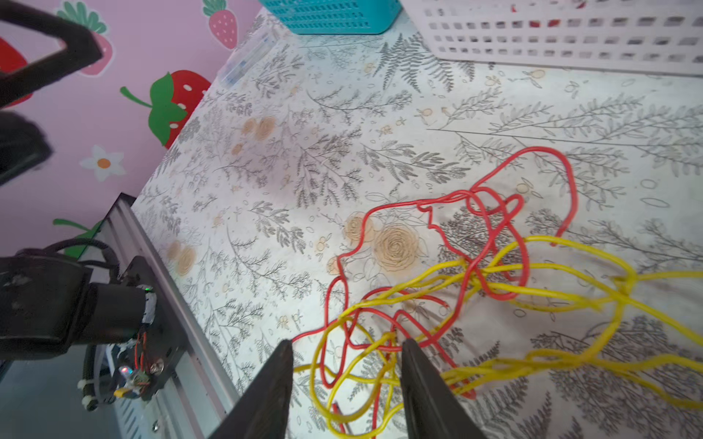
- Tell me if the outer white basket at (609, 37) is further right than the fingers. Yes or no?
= Yes.
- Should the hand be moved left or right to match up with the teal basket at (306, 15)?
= left
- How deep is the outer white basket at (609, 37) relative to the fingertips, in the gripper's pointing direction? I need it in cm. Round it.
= 12
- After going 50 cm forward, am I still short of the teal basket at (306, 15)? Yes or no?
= No.
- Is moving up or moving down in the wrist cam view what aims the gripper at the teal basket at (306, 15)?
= up
